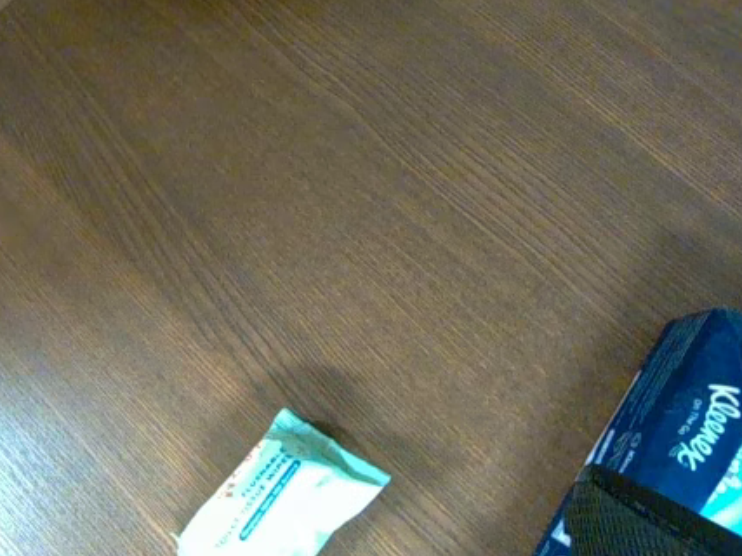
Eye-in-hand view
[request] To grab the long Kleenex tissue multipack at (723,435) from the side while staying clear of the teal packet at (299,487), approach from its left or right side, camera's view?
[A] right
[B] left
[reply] A
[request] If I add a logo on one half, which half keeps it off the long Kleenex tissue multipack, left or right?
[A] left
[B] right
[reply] A
